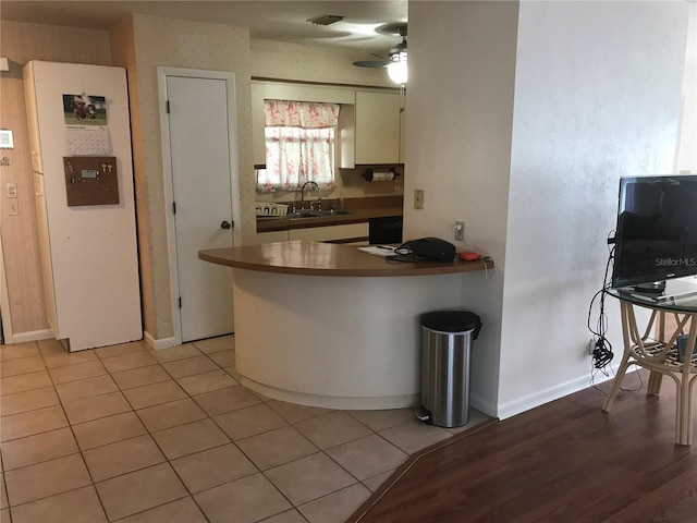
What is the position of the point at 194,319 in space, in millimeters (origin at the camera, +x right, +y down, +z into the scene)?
(-1268, 479, 4520)

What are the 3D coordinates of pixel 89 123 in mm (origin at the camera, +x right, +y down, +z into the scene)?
(-1930, -1028, 4098)

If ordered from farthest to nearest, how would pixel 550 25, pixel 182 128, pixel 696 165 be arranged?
pixel 696 165 > pixel 182 128 > pixel 550 25

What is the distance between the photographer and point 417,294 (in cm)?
328

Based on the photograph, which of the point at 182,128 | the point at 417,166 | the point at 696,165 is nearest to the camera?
the point at 417,166

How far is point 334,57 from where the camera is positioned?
5.52 meters

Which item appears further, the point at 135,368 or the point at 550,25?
the point at 135,368

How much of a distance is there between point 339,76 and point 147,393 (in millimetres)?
3610

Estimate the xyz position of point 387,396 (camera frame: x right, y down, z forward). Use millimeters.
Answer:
(234, 813, 3320)

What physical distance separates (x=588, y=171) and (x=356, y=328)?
5.63ft

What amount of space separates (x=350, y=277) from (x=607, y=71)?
78.6 inches

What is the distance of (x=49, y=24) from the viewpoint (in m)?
4.18

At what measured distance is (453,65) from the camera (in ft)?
10.6

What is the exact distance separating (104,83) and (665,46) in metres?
3.93

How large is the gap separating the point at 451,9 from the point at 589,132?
110 centimetres

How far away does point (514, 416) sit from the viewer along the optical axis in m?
3.26

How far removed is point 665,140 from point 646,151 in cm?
24

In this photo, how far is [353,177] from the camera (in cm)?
617

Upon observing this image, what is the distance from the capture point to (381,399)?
3.34 m

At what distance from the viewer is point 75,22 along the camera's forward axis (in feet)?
13.5

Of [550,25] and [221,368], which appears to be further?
[221,368]

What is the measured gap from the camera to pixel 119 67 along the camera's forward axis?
4262mm

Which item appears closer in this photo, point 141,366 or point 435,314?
point 435,314
